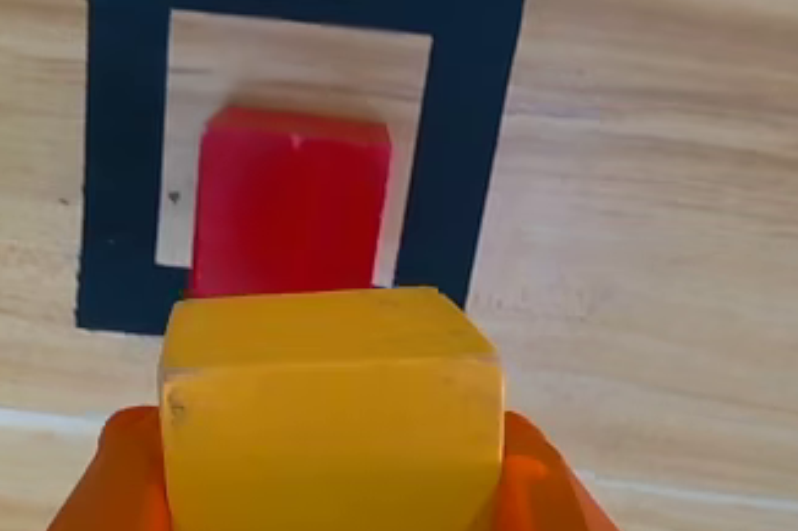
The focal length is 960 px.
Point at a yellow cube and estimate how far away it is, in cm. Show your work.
Position in the image: (334, 422)
Endpoints: (166, 479), (501, 461)
Span in the image = √((501 − 166)² + (479 − 461)²) = 335 px
Actual span ≈ 4.1 cm
Distance = focal length × actual span / span in the image = 960 × 4.1 / 335 = 11.7 cm
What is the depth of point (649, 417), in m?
0.260
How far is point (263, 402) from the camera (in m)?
0.112
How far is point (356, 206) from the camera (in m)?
0.202
